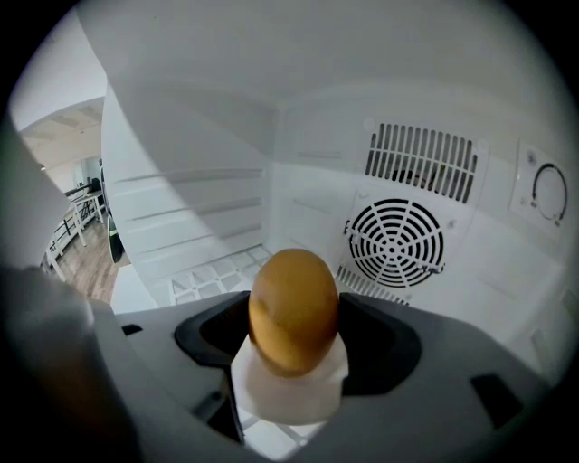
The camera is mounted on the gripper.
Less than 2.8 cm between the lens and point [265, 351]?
no
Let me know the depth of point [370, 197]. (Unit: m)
roughly 0.110 m
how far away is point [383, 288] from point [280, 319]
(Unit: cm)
roughly 11.0 cm
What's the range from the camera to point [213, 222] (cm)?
roughly 16.5 cm
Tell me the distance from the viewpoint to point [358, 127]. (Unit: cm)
roughly 10.1 cm
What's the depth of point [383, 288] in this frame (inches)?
roughly 4.5 in
